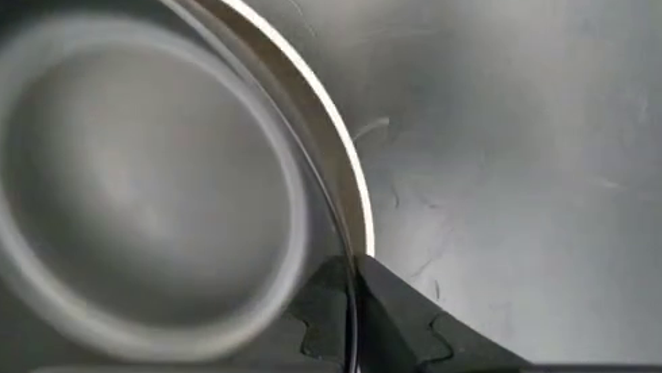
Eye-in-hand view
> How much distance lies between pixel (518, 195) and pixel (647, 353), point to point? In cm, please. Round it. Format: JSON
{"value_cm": 10}
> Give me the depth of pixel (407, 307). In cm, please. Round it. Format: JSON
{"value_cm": 7}
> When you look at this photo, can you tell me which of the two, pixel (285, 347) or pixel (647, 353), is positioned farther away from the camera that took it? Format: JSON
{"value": "pixel (647, 353)"}
